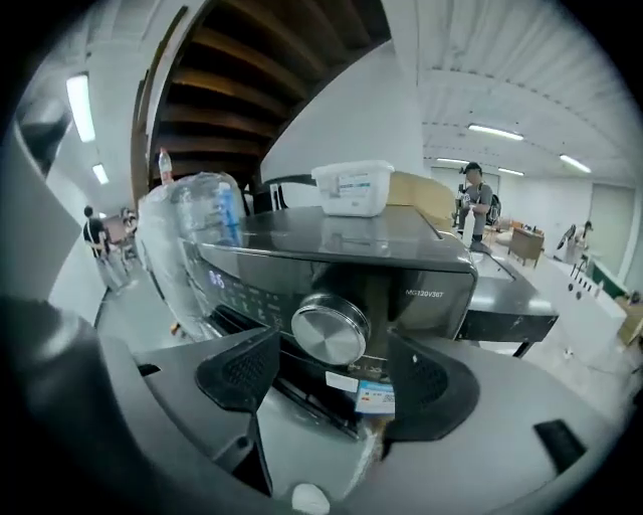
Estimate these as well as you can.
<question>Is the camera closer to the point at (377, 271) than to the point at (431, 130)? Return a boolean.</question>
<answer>true</answer>
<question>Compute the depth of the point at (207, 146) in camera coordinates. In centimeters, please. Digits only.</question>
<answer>95.3</answer>
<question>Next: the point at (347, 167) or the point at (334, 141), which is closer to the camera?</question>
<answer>point at (347, 167)</answer>
